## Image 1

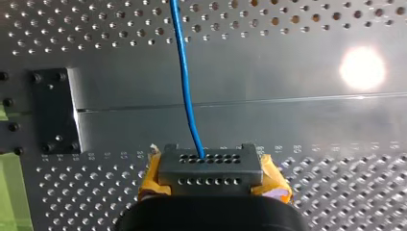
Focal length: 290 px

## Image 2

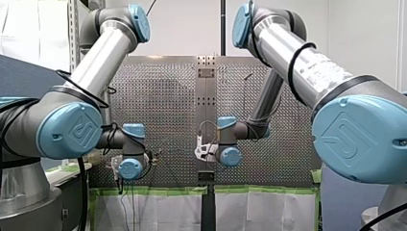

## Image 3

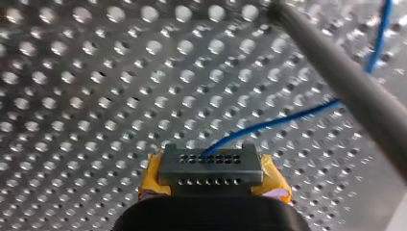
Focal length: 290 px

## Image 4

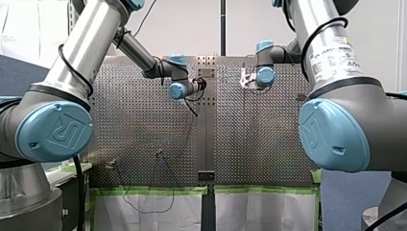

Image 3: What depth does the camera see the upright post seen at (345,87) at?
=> Around 9.1 centimeters
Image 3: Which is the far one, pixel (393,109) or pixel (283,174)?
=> Pixel (283,174)
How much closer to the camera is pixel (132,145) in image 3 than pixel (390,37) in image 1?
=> 5.7 centimeters
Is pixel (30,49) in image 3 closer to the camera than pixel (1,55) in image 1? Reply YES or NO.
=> YES
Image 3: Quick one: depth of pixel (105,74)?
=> Around 19.5 centimeters
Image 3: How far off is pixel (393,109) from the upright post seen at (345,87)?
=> Around 1.9 centimeters
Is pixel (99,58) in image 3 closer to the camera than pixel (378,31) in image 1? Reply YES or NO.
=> YES
